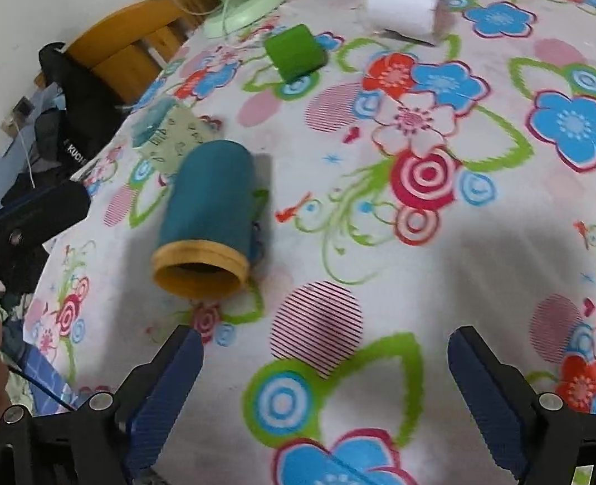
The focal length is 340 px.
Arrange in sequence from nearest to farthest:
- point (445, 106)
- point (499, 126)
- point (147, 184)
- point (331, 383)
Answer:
point (331, 383)
point (499, 126)
point (445, 106)
point (147, 184)

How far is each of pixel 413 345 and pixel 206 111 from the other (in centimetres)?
34.1

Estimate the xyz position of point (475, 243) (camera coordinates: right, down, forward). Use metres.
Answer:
(0.104, 0.001, 0.183)

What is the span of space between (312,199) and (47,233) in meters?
0.179

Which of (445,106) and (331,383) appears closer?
(331,383)

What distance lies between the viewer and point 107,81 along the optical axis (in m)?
0.907

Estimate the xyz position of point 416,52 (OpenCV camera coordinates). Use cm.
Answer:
(11.2, -18.5, 28.2)

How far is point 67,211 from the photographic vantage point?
0.121 metres

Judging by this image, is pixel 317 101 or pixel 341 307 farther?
pixel 317 101

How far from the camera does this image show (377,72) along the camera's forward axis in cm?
28.8

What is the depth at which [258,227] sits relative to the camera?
0.258 meters

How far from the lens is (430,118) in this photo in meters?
0.238

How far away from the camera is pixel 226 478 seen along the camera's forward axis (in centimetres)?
17.8

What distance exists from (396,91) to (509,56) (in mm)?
118

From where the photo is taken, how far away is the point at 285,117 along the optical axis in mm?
308

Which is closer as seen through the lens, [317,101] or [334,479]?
[334,479]

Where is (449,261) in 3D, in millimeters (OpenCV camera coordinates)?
(87, 11, 186)

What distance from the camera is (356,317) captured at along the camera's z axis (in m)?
0.195

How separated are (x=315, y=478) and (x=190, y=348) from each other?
119 mm

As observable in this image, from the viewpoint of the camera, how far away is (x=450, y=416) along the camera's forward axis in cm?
14.8

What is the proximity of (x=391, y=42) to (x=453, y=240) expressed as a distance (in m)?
0.239

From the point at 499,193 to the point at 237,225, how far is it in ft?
0.555

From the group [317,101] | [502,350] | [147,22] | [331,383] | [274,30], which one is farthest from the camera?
[147,22]
